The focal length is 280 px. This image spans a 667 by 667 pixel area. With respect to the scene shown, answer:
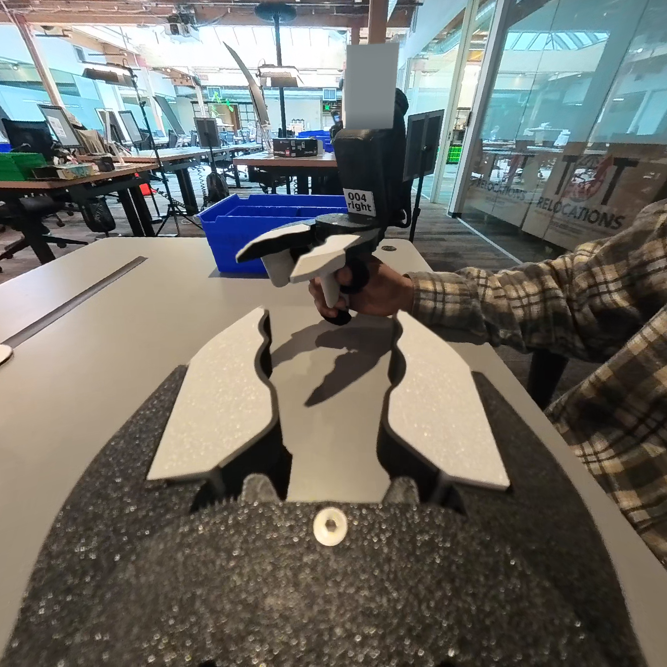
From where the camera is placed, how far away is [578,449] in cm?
30.6

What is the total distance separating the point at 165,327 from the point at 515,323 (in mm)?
453

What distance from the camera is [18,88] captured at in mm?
4867

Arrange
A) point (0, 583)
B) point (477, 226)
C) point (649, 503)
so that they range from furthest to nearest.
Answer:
point (477, 226) > point (649, 503) > point (0, 583)

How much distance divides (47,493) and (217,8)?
7.677 m

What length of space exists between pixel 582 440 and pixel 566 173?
2.826 m

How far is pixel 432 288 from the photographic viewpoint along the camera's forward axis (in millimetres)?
343

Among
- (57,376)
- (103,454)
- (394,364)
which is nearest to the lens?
(103,454)

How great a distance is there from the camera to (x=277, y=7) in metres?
2.539

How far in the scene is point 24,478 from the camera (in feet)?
0.689

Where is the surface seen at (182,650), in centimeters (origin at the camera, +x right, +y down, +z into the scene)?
(-2.0, 4.2, 3.7)

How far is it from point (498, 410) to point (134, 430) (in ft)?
0.312

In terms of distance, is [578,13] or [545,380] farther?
[578,13]

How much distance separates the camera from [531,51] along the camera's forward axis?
8.149ft

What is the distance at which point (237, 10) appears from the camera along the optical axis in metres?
4.927

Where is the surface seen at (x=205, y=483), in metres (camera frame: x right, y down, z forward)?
(-0.027, 0.032, 0.060)

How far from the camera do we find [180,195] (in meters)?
4.702

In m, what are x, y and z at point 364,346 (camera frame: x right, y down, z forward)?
(0.038, 0.015, 0.347)

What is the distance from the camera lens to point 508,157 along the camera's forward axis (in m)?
2.860

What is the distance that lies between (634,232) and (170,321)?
1.825 feet

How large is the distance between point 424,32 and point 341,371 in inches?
276.58

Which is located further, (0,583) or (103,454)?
(0,583)

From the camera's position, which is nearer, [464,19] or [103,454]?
[103,454]
